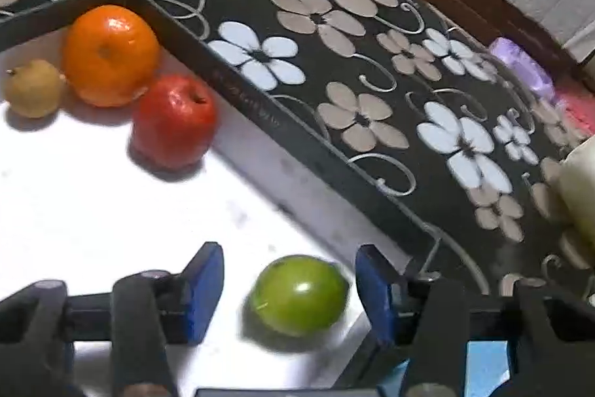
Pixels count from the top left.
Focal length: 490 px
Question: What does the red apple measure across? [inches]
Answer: It measures about 1.3 inches.

